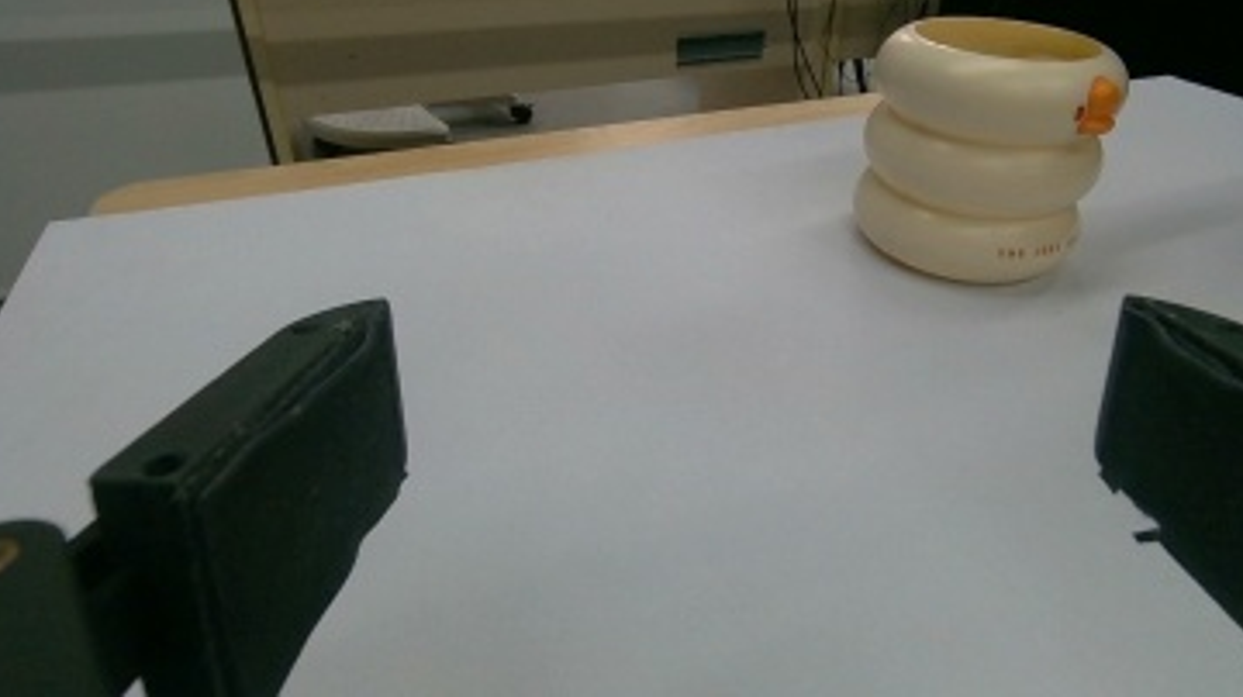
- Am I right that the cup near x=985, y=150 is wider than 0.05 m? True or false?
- true
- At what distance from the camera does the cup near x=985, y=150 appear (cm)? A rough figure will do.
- The cup near x=985, y=150 sits 30 cm from the camera.
